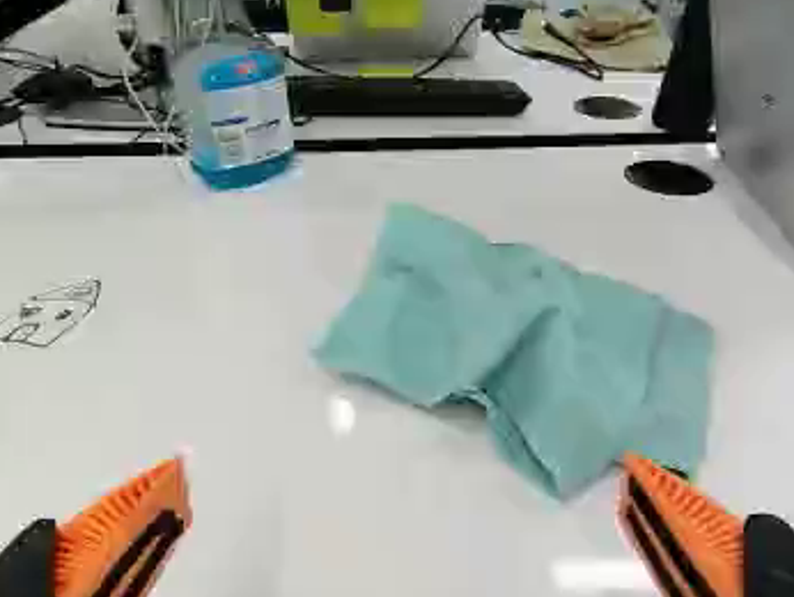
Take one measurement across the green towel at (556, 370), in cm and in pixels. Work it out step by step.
Physical size ≈ 24.3 cm
Endpoints: (367, 272), (703, 446)
Size in the image = √((703 - 367)² + (446 - 272)²) = 378 px
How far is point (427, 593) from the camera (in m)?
0.24
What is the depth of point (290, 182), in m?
0.58
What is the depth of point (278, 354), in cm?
36.5
